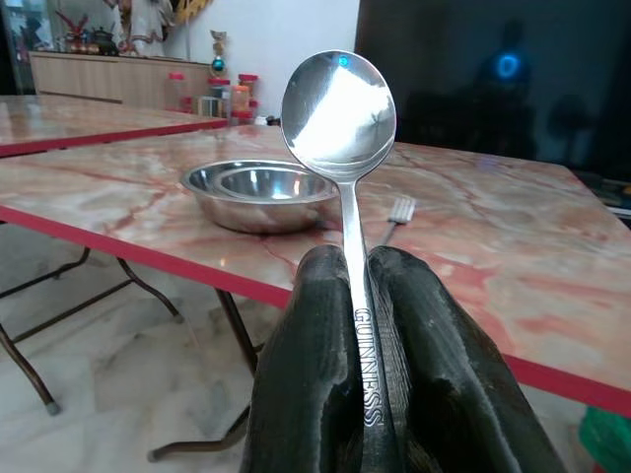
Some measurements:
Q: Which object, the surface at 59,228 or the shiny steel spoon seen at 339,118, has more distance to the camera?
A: Of the surface at 59,228 and the shiny steel spoon seen at 339,118, the camera is farther from the surface at 59,228.
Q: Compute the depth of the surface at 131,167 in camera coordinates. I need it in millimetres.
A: Measured from the camera, the surface at 131,167 is 600 millimetres away.
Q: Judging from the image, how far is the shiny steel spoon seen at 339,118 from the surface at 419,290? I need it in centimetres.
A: Taking depth into account, the shiny steel spoon seen at 339,118 and the surface at 419,290 are 7.6 centimetres apart.
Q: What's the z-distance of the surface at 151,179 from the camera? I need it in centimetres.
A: The range from the camera to the surface at 151,179 is 54.0 centimetres.
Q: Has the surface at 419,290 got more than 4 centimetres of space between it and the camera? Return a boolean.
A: true
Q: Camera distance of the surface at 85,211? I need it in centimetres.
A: The camera sees the surface at 85,211 at a depth of 41.4 centimetres.
